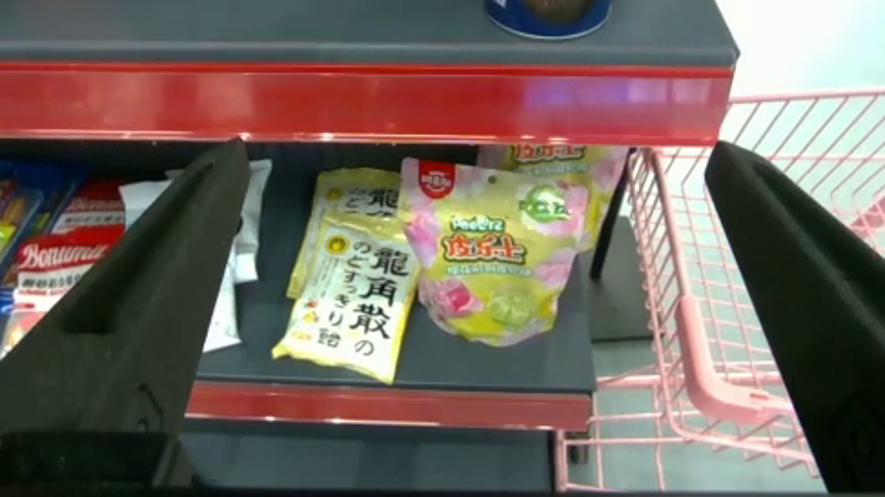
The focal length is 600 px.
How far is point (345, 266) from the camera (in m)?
0.67
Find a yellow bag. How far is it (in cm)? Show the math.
Location: (352, 306)
Edge pixels: (333, 364), (369, 217)
Apparent size = √((369 − 333)² + (364 − 217)²) = 151 px
Real size ≈ 17.3 cm
Distance from the camera = focal length × real size ÷ apparent size = 600 × 17.3 ÷ 151 = 68.7 cm
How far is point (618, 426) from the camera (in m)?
1.04
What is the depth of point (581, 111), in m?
0.30
